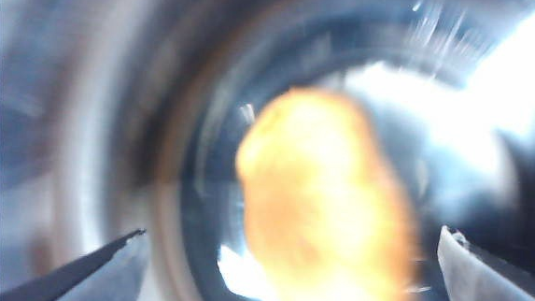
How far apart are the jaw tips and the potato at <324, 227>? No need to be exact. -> My estimate: 2 centimetres.
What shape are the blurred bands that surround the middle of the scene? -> Curved, like rings
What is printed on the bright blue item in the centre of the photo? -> The item in the centre is yellow-orange, not bright blue, and no print can be made out on it.
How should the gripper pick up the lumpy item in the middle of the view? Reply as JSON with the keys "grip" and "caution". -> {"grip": "close the two fingers on opposite sides of it", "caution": "squeeze gently and avoid hitting the shiny surface around it"}
